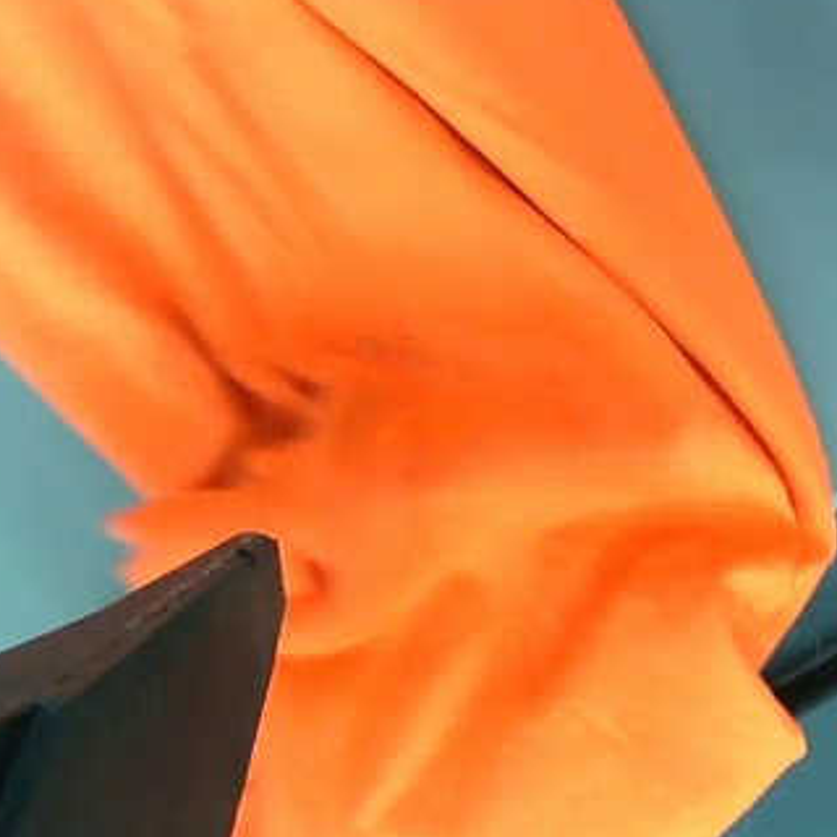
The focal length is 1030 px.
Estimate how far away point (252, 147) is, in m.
0.22
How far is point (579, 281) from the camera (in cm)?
22.3
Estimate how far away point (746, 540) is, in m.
0.23
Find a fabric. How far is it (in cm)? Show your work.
Location: (257, 108)
Endpoints: (72, 422), (643, 66)
Span in the image = sqrt((643 - 72)^2 + (422 - 66)^2) = 673 px
True span: about 15.6 cm
Depth = focal length * true span / span in the image = 1030 * 15.6 / 673 = 23.9 cm
